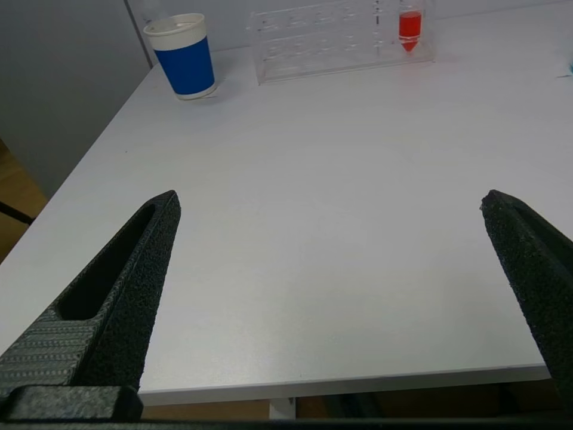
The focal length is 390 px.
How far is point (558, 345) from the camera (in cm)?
8.2
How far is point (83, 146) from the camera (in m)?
0.890
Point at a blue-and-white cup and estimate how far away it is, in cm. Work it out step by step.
Position in the image: (176, 33)
Endpoints: (160, 61), (209, 52)
Span in pixels = √((209 - 160)² + (61 - 52)²) = 50 px
Physical span ≈ 6.4 cm
Distance = focal length · physical span / span in pixels = 390 · 6.4 / 50 = 49.9 cm
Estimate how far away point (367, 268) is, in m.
0.267
